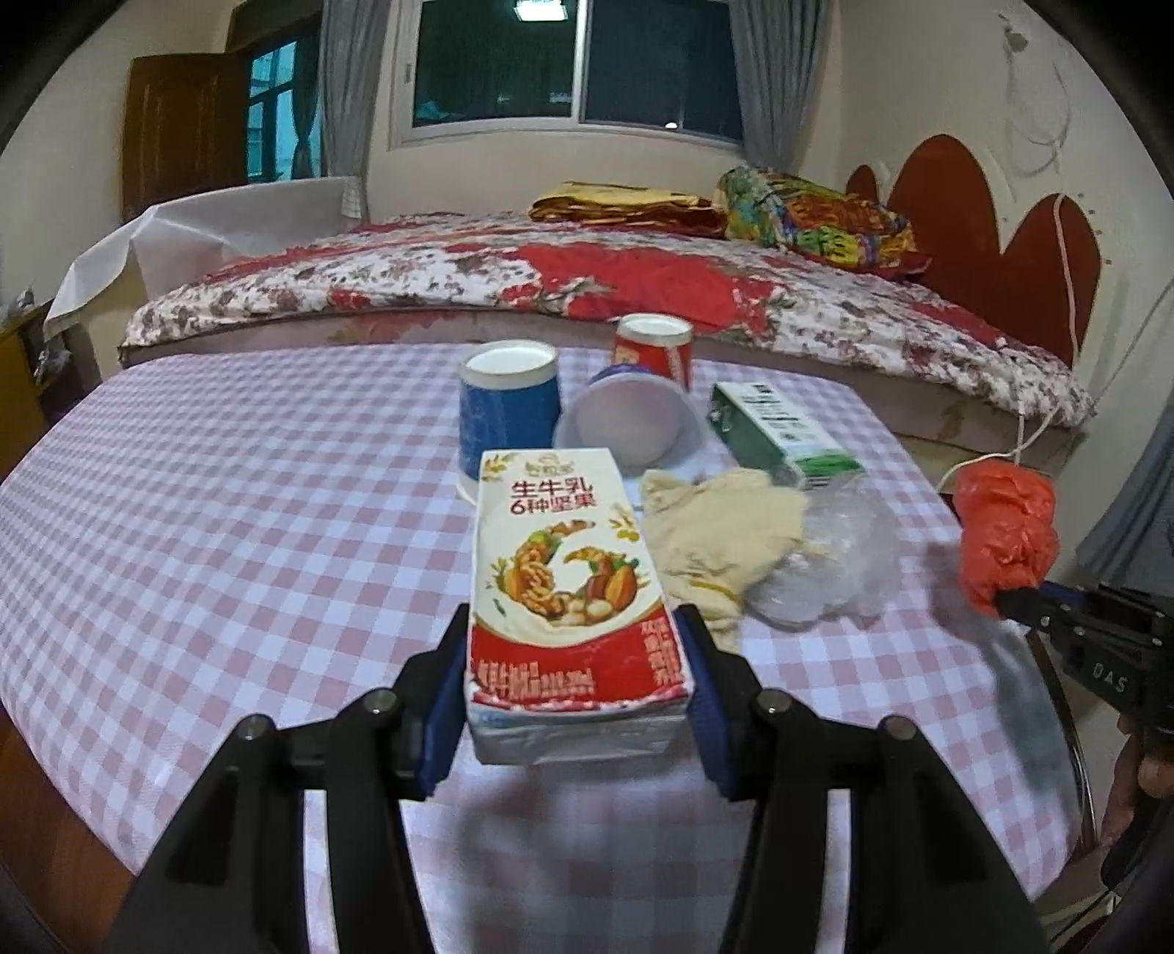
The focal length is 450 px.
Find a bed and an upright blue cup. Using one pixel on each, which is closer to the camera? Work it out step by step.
Bed: at (587, 277), depth ≈ 48.1 cm
Upright blue cup: at (505, 412), depth ≈ 22.6 cm
Compare the depths: 22.6 < 48.1
Answer: upright blue cup
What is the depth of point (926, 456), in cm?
54.8
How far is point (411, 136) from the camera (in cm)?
147.9
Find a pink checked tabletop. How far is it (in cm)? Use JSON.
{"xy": [220, 514], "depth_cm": 24.1}
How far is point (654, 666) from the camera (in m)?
0.09
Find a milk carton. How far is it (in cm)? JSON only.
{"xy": [570, 579], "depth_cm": 11.8}
